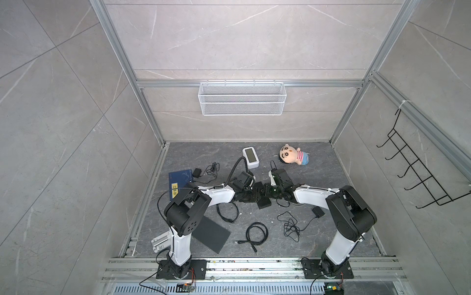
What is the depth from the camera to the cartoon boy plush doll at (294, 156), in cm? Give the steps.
Opposite edges: (279, 151), (309, 160)
Real span ≈ 18.1 cm
Apparent span = √((309 - 279)² + (160 - 151)²) = 31 px
Focal length ≈ 180 px
Depth = focal length × real span / apparent span = 180 × 18.1 / 31 = 105.1 cm
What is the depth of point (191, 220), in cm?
49.2
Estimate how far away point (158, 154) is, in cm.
122.8
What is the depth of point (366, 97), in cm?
97.1
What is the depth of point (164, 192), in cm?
98.8
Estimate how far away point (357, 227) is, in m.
0.475
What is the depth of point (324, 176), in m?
1.061
